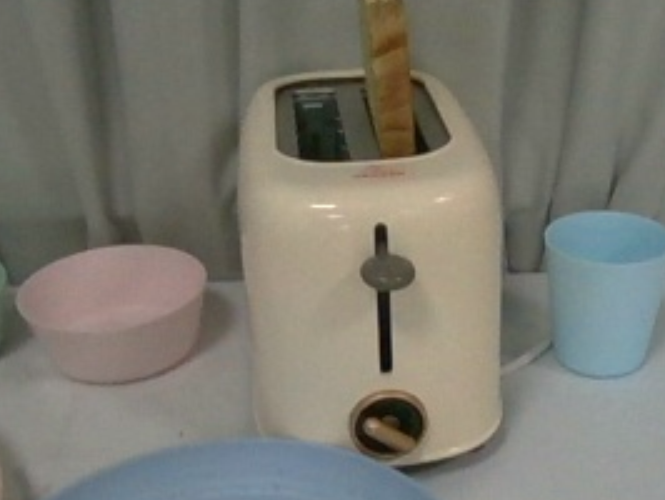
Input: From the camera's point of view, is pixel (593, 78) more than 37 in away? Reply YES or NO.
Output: NO
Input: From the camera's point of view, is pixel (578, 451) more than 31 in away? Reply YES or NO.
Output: NO
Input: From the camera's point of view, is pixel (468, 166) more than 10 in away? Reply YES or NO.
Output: YES
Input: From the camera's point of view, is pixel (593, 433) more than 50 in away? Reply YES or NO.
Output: NO
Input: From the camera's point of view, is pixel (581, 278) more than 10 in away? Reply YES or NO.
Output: YES
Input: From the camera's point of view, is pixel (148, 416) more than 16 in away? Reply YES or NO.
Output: YES
